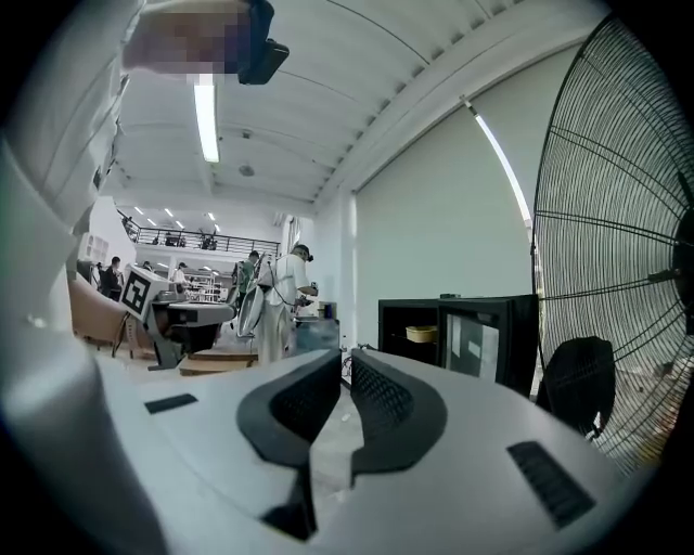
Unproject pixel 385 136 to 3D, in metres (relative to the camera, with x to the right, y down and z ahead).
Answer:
(0.394, -1.412, 1.366)

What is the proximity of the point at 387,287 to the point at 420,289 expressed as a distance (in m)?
0.371

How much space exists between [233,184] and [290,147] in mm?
1315

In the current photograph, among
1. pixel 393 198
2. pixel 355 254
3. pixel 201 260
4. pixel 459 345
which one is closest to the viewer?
pixel 459 345

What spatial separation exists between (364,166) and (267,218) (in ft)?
18.622

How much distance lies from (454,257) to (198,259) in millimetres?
8155

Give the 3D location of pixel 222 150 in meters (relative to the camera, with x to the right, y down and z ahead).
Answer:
(-1.633, -1.617, 1.520)

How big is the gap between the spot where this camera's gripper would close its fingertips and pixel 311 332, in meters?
1.723

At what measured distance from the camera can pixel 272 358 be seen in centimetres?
140.1

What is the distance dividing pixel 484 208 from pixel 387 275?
994 mm

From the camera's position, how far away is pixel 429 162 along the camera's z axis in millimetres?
1149

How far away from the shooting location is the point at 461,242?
96.2 cm

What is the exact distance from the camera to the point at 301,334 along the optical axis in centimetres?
163.1

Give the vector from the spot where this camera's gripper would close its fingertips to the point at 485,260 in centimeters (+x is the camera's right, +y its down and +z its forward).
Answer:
(85.1, -12.8, 71.5)

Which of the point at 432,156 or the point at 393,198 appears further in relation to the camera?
the point at 393,198

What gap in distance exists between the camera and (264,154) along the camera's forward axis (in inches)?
68.96

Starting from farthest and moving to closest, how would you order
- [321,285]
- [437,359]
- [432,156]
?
[321,285], [432,156], [437,359]

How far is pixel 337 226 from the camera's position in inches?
83.34

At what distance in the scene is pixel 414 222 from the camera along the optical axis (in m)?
1.311

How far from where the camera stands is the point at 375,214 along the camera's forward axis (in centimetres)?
178.2

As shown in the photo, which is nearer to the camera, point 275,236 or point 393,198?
point 393,198

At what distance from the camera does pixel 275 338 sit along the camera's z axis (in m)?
1.440

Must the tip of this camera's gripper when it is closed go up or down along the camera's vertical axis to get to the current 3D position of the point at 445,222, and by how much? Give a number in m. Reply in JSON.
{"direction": "up", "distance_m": 0.423}

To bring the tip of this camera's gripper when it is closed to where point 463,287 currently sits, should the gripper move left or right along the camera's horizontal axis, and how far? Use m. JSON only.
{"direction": "right", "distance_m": 0.775}

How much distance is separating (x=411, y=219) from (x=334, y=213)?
1.227 m

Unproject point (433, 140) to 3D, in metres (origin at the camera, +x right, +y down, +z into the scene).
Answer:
(0.751, -1.161, 1.093)

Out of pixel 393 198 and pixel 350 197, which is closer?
pixel 393 198
